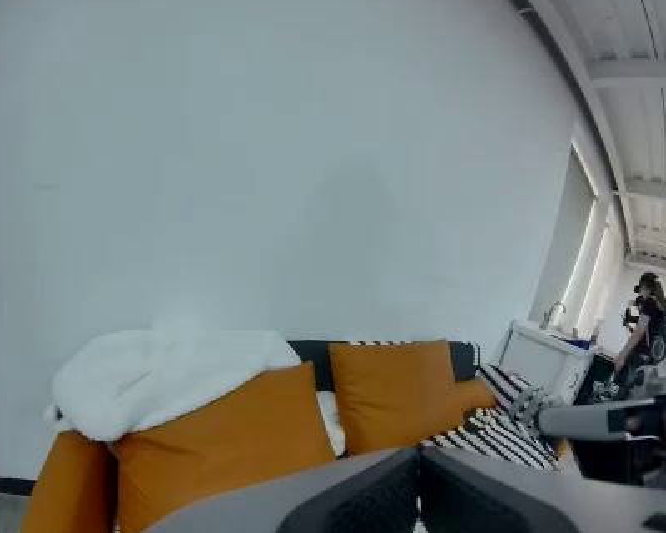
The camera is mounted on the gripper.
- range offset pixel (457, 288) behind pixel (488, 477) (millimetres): 1042
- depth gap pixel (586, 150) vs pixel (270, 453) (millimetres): 1402
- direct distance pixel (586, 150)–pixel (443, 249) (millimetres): 2679
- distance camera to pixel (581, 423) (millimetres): 101
